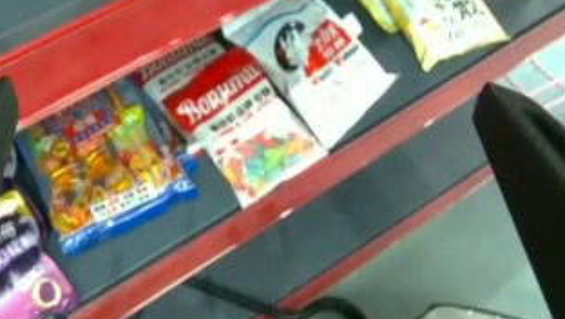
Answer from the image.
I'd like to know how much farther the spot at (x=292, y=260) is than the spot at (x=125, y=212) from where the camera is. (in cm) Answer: 44.9 cm
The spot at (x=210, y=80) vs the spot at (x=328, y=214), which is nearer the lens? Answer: The spot at (x=210, y=80)
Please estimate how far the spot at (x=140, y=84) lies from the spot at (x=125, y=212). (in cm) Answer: 18.0 cm
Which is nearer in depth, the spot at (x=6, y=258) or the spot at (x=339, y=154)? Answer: The spot at (x=6, y=258)
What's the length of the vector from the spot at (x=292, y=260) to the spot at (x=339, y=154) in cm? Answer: 40.2 cm
